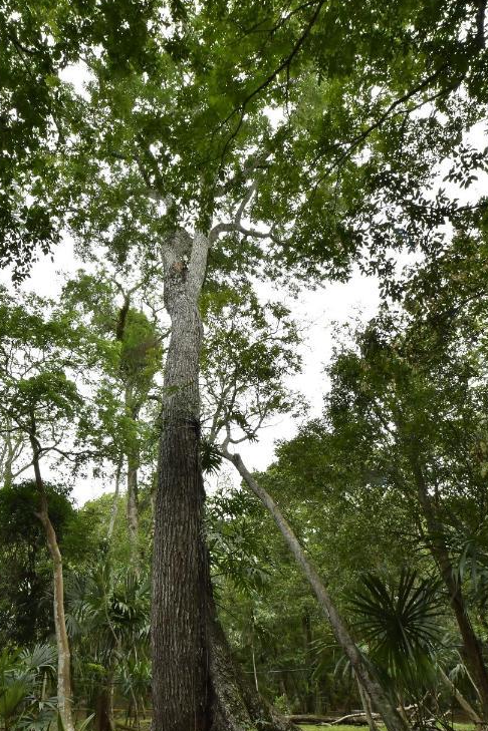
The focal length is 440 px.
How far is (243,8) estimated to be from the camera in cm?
366

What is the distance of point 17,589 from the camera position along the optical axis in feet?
29.6

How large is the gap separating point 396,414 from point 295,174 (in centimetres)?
426

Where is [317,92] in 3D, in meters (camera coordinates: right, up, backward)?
(1.60, 5.96, -10.16)

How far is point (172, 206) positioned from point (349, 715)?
13155mm

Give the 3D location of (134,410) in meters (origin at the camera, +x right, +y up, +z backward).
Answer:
(-3.71, -1.55, -14.52)

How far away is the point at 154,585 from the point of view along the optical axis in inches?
176

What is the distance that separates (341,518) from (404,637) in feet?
11.5

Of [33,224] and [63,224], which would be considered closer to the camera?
[33,224]

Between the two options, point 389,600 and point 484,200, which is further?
point 389,600

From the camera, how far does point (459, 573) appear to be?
5047 millimetres

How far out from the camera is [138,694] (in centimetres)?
827

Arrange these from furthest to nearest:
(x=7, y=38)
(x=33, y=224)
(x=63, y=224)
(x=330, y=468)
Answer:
(x=330, y=468) > (x=63, y=224) > (x=33, y=224) > (x=7, y=38)

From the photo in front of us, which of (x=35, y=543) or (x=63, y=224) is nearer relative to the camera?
(x=63, y=224)

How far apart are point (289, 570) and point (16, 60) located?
14758 millimetres

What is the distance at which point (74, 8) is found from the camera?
13.1 feet

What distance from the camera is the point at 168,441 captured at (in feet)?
18.0

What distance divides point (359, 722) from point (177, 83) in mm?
17205

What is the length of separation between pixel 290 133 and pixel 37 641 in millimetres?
10624

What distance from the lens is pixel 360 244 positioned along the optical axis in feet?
16.0

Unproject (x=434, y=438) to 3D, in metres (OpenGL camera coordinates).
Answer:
(2.88, -1.13, -6.78)

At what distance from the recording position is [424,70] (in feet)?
14.3

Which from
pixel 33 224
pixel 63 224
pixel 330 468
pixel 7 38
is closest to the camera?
pixel 7 38
